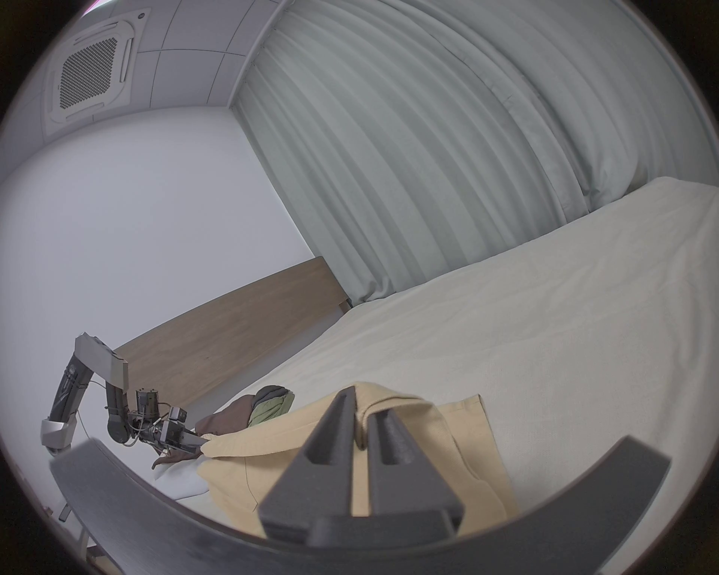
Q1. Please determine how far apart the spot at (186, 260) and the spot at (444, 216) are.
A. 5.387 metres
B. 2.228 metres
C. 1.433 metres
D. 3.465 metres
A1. C. 1.433 metres

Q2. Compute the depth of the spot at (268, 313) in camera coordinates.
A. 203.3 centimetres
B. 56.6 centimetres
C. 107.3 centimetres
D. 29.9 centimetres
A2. C. 107.3 centimetres

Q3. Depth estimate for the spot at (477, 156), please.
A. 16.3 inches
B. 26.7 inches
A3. B. 26.7 inches

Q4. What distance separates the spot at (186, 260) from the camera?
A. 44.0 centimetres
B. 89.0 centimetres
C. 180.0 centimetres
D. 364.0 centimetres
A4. B. 89.0 centimetres

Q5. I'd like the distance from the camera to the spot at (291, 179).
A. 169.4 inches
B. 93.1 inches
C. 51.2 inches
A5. C. 51.2 inches

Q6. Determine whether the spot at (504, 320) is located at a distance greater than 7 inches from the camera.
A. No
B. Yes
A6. B. Yes

